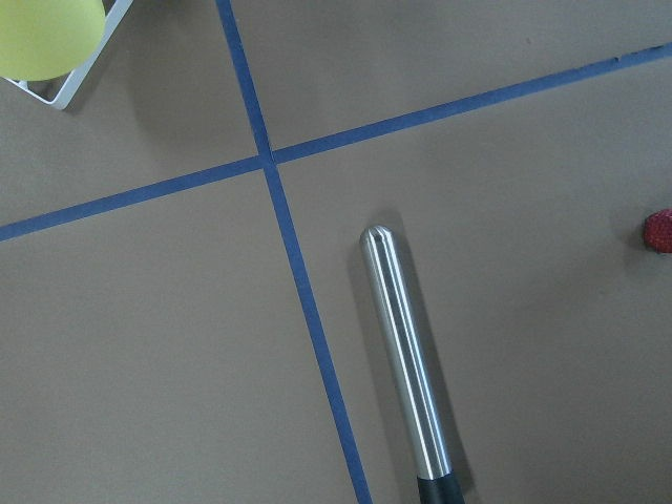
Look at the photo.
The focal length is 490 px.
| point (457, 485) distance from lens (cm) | 33.5 |
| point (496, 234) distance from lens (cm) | 35.1 |
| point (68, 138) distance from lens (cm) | 34.1 |
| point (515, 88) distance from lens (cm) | 35.2 |
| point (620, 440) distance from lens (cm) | 35.2 |
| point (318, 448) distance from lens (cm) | 34.5 |
